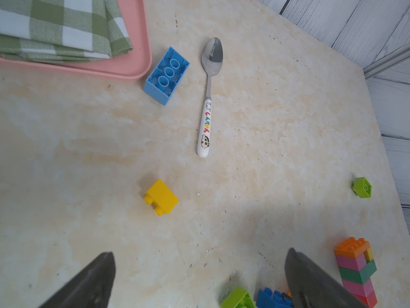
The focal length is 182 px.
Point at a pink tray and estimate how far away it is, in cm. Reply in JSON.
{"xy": [104, 70], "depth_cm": 20.7}
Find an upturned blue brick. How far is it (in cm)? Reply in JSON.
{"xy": [167, 76], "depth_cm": 22.1}
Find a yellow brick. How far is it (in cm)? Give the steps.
Position in the image: (161, 197)
Opposite edges: (150, 188), (171, 210)
Apparent span = sqrt((171 - 150)^2 + (210 - 188)^2) = 30 px
Physical span ≈ 3.1 cm
Distance from the camera = focal length * physical span / apparent span = 182 * 3.1 / 30 = 18.8 cm
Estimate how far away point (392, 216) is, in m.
0.499
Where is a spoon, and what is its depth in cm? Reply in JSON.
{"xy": [208, 100], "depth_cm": 26.5}
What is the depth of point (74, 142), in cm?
18.0
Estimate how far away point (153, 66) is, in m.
0.242
